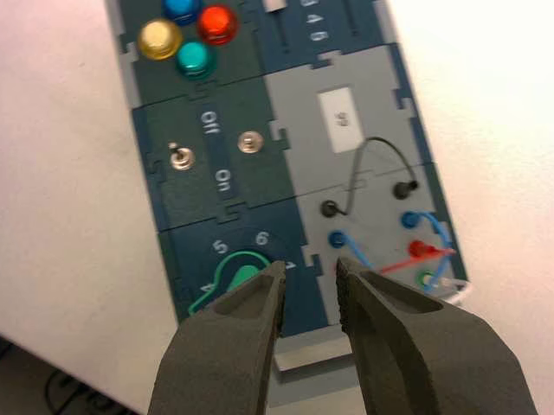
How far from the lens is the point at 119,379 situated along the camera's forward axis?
366 mm

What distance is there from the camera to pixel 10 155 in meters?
0.390

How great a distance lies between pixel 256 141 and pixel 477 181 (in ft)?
0.755

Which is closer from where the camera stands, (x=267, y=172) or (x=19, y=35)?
(x=267, y=172)

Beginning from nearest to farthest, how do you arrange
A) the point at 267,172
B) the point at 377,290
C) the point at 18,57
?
the point at 377,290 → the point at 267,172 → the point at 18,57

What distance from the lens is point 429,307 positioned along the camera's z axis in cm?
9.0

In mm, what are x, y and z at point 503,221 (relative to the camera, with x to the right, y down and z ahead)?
(225, 14, 356)

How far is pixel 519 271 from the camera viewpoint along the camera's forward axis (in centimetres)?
35.1

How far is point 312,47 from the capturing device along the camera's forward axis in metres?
0.290

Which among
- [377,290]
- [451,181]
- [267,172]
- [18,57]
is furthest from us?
[18,57]

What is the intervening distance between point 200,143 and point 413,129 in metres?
0.166

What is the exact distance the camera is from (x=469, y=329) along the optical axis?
0.254 feet

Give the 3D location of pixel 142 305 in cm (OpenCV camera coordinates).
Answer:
(-13.3, 9.8, 37.0)

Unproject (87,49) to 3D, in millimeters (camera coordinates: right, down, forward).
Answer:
(-200, -168, 395)

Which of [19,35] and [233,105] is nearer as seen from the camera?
[233,105]

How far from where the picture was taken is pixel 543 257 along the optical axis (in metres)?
0.351

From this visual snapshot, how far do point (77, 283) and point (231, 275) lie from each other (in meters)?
0.207

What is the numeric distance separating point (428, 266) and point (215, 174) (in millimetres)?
176

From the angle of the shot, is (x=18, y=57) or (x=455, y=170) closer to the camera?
(x=455, y=170)

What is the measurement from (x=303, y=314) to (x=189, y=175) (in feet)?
0.449

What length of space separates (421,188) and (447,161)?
0.112 m

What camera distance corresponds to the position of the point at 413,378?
7.3 cm

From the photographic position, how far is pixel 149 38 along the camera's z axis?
0.289 m
